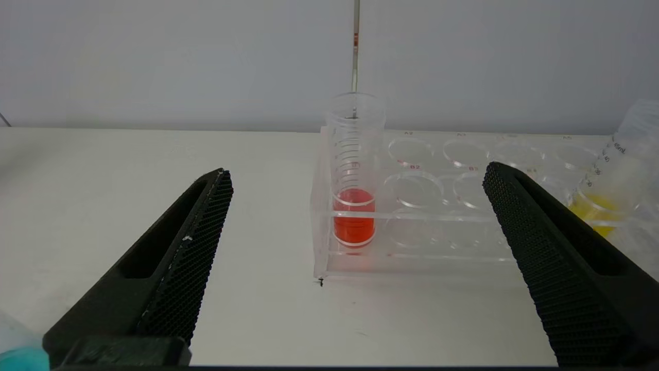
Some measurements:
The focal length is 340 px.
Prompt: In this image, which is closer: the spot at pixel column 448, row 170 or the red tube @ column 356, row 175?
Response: The red tube @ column 356, row 175.

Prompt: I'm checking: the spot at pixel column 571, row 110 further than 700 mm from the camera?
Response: no

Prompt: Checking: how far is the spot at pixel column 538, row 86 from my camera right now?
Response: About 327 mm.

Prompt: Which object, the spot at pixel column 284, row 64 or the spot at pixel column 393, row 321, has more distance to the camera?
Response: The spot at pixel column 284, row 64 sits farther back.

